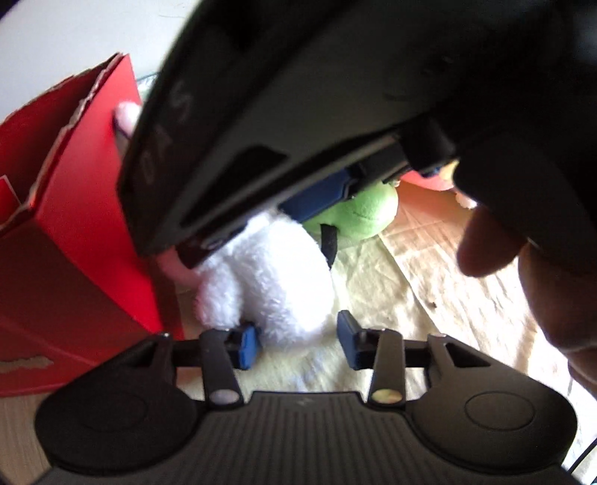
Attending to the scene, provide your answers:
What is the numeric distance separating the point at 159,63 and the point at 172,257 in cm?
52.7

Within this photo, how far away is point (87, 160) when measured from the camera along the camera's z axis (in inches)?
2.93

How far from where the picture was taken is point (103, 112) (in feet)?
0.299

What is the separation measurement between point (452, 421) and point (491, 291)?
168 millimetres

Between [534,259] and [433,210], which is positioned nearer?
[534,259]

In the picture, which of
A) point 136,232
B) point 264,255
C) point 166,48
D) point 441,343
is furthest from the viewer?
point 166,48

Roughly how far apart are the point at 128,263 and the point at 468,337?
7.80 inches

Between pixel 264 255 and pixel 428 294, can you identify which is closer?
pixel 264 255

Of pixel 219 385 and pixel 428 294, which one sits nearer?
pixel 219 385

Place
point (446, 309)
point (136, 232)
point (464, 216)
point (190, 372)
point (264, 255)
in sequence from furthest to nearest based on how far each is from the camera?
point (464, 216)
point (446, 309)
point (190, 372)
point (264, 255)
point (136, 232)

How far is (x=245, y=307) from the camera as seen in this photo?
0.391 ft

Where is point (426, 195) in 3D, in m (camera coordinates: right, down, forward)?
(0.107, -0.047, 0.231)

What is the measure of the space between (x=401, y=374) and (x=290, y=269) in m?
0.067

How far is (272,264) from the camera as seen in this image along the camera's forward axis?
4.63 inches

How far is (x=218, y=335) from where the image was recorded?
3.71 inches

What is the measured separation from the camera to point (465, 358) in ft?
0.250

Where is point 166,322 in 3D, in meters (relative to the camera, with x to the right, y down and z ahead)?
(-0.073, 0.038, 0.126)

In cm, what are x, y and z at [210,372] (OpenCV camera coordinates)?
(-2.8, 3.5, 7.0)

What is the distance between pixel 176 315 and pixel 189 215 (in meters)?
0.126

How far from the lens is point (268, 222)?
125 millimetres

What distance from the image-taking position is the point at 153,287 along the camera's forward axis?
0.408 ft

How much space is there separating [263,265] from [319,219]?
5.1 centimetres

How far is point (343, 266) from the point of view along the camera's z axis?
0.185 metres
